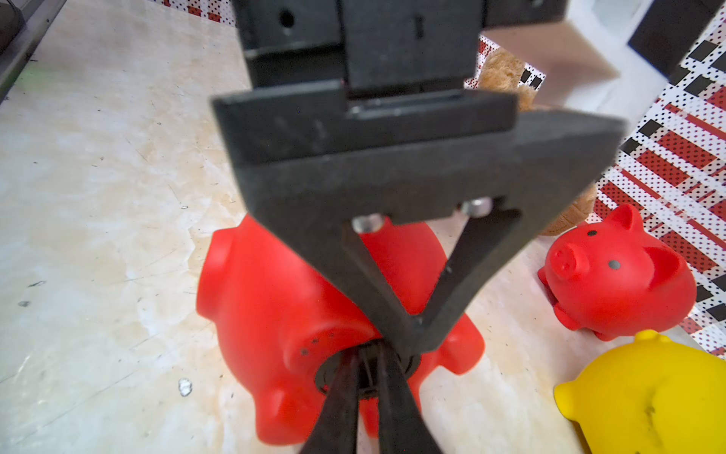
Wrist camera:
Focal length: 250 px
Identify whether the red piggy bank at (618,282) is left or right of the gripper in the image.
(A) left
(B) right
B

For the TCP to reach the yellow piggy bank at (644,401), what translation is needed in the TCP frame?
(A) 169 mm right, then 72 mm down, then 32 mm forward
(B) 169 mm left, then 72 mm up, then 32 mm forward
(C) 169 mm right, then 72 mm up, then 32 mm forward
(D) 169 mm left, then 72 mm down, then 32 mm forward
A

how far forward along the gripper's axis is the red piggy bank at (618,282) relative to the finger tips
(A) 31 mm
(B) 118 mm
(C) 61 mm
B

